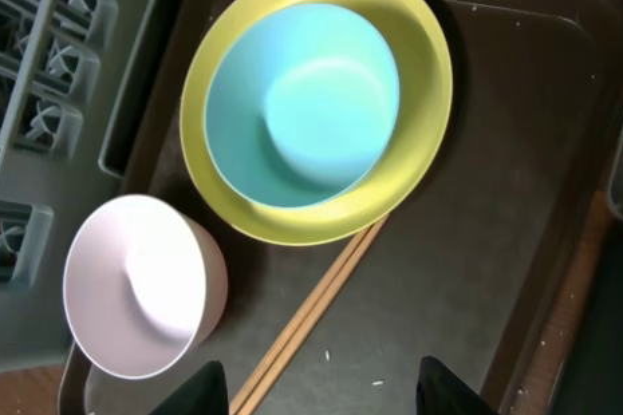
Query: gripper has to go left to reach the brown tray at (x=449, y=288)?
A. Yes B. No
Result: B.
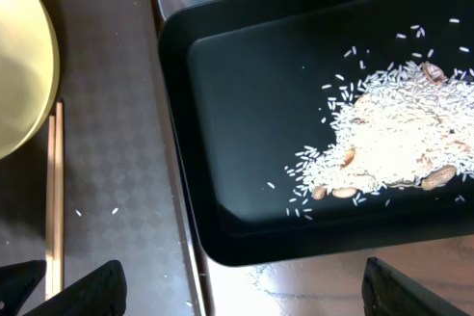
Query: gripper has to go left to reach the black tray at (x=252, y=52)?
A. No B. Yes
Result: A.
